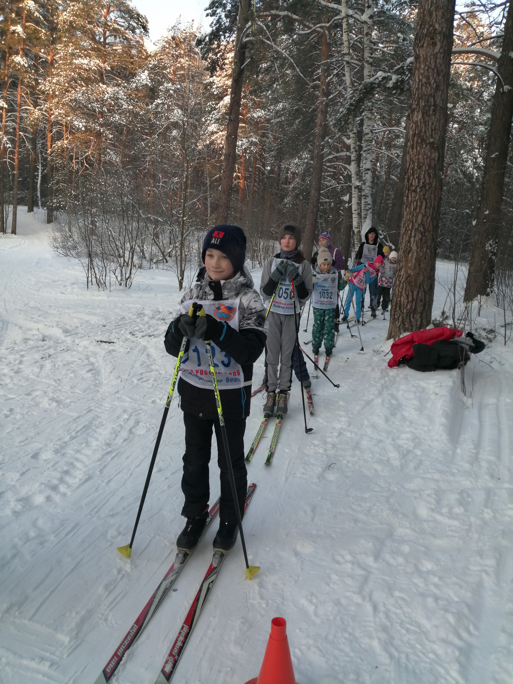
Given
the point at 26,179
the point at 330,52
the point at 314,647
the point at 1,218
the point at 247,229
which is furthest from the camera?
the point at 26,179

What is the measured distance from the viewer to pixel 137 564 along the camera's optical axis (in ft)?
8.35

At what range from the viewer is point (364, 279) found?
9.06 m

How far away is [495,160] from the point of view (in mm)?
8719

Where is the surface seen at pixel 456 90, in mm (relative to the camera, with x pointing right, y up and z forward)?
(5103, 6417, 10523)

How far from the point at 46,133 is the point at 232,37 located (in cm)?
2198

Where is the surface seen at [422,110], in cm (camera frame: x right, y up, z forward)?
(231, 324, 576)

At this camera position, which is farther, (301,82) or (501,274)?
(301,82)

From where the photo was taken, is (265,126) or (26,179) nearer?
(265,126)

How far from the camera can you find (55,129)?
26.2m

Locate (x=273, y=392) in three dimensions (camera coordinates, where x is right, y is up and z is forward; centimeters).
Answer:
(20, -60, 493)

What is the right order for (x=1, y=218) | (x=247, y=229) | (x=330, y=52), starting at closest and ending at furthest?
(x=330, y=52), (x=247, y=229), (x=1, y=218)

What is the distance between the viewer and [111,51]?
24391mm

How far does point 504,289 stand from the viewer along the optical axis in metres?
8.71

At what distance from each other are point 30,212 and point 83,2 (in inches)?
579

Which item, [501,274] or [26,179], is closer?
[501,274]

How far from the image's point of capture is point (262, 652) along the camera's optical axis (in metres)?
2.01

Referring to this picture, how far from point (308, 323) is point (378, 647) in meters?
7.75

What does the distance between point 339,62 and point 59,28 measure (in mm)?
21494

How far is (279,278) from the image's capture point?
482 cm

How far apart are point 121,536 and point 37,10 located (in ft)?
110

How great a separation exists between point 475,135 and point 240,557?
625 inches

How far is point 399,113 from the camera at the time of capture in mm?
16047
